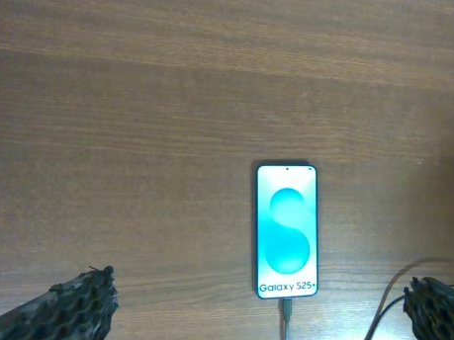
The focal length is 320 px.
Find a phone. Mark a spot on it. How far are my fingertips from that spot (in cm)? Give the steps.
Where the fingertips would meet: pixel (264, 292), depth: about 9.5 cm
Phone: pixel (285, 181), depth: about 38.8 cm
Forward = object depth - fingertip depth = 38.8 - 9.5 = 29.3 cm
Right of the fingertips: about 2.2 cm
Down from the fingertips: about -3.0 cm
Distance = sqrt(forward^2 + right^2 + down^2) = sqrt(29.3^2 + 2.2^2 + (-3.0)^2) = 29.5 cm
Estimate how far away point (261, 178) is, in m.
0.383
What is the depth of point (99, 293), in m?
0.093
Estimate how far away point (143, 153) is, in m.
0.365
